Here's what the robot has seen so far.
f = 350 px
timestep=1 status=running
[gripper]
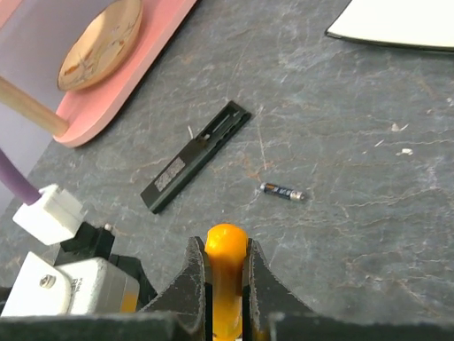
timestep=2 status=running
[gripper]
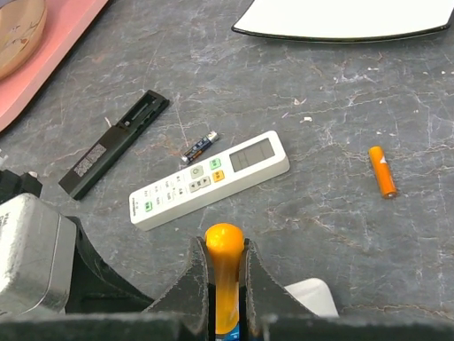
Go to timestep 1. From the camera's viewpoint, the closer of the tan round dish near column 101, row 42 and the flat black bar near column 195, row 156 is the flat black bar.
